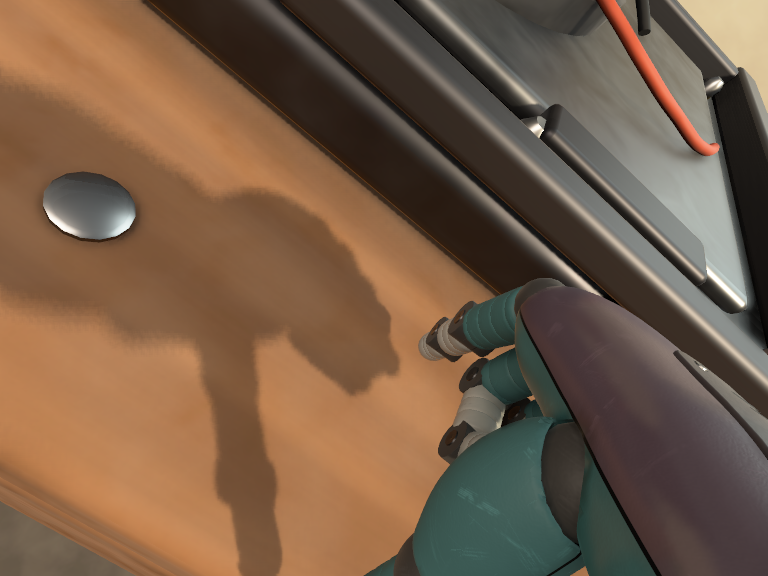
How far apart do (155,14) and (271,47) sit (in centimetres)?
7.3

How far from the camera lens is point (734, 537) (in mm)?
63

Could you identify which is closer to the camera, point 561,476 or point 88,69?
point 561,476

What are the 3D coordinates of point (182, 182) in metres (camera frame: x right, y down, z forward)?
(-0.093, -0.049, 0.223)

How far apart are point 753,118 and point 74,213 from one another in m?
0.69

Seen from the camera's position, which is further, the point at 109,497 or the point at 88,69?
the point at 88,69

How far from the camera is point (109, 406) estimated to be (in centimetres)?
16.8

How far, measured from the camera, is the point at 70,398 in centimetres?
16.3

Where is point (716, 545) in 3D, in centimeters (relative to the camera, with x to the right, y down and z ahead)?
(4.4, 3.4, 6.3)

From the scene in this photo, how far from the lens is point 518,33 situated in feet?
1.06

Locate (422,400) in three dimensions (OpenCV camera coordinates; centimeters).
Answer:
(1.9, 5.6, 24.3)

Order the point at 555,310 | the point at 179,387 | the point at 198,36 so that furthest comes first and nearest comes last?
the point at 198,36 → the point at 179,387 → the point at 555,310

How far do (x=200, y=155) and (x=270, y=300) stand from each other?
0.08 metres

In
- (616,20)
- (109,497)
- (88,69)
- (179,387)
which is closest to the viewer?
(109,497)

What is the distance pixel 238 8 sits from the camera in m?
0.23

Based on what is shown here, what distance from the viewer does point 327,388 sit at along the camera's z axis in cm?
21.7

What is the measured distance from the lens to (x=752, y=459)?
7.3 cm

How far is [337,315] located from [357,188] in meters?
0.09

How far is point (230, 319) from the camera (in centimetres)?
20.6

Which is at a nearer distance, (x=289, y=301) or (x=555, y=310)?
(x=555, y=310)

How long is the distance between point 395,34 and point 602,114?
19.6cm

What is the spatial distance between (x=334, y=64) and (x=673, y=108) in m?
0.28

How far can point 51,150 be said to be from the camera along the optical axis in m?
0.20
